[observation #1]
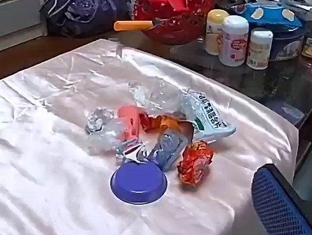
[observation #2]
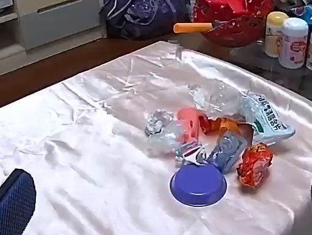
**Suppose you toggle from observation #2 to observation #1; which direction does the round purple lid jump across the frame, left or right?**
Left

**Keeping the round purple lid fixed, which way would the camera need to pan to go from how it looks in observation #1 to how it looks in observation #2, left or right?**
Left

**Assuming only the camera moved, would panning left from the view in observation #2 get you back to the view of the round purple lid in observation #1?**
No

